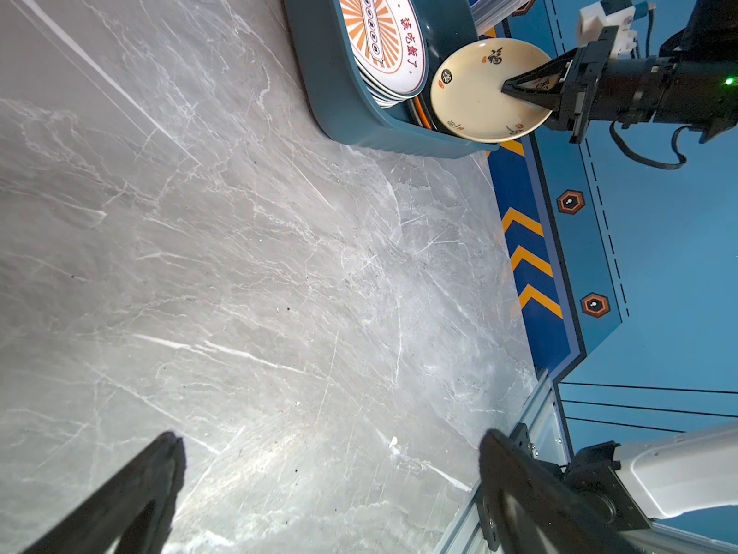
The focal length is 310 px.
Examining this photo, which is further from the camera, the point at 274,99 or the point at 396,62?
the point at 396,62

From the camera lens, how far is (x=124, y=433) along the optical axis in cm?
15.3

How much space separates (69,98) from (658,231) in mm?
812

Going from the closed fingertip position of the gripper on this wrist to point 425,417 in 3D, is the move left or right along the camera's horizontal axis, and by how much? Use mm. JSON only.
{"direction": "right", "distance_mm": 73}

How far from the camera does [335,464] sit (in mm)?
257

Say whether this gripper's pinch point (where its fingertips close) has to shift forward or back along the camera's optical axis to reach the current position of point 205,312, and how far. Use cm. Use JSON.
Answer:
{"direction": "forward", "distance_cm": 10.0}

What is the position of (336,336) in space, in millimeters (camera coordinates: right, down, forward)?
(-31, 50, 279)

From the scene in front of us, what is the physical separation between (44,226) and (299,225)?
6.49 inches

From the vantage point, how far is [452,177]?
52.4cm

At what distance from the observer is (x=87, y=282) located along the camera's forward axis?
149 millimetres

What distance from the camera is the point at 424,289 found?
406 millimetres

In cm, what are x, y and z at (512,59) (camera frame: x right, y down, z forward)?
(18.8, -27.1, 43.6)

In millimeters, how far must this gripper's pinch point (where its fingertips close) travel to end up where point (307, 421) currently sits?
163

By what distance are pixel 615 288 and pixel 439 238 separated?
42.4 cm

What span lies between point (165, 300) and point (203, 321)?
0.026 metres

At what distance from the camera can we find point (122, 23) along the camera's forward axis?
0.179 metres

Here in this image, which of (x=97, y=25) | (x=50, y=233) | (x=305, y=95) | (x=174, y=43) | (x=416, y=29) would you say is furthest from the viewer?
(x=416, y=29)

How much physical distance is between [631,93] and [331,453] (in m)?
0.448

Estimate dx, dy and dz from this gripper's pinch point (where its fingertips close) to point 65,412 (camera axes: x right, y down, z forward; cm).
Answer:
(-13.7, 1.3, 4.2)

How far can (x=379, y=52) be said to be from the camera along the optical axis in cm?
33.6

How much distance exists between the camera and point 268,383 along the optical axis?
221 mm

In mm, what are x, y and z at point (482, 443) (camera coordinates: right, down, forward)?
(35, 49, 104)

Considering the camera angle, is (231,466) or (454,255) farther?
(454,255)

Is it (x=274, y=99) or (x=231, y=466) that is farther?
(x=274, y=99)

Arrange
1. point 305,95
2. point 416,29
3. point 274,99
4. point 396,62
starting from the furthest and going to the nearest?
point 416,29 → point 396,62 → point 305,95 → point 274,99

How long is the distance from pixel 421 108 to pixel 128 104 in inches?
13.16

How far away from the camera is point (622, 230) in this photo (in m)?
0.637
